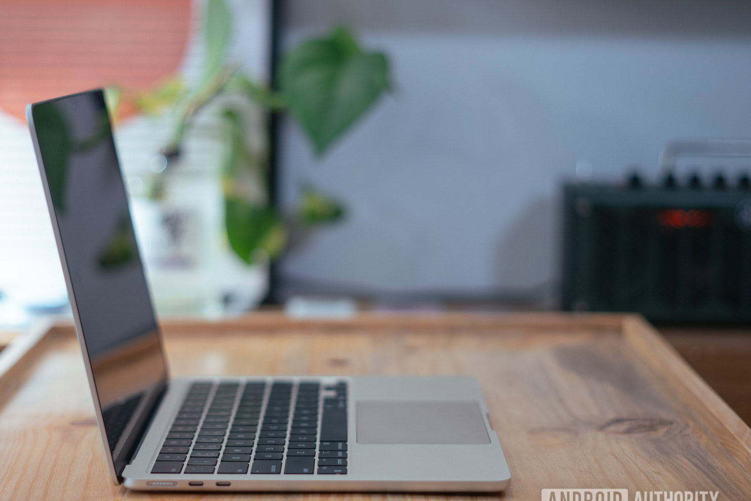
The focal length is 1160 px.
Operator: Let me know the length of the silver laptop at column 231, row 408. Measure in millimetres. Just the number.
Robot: 354
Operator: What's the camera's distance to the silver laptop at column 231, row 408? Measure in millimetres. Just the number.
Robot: 721
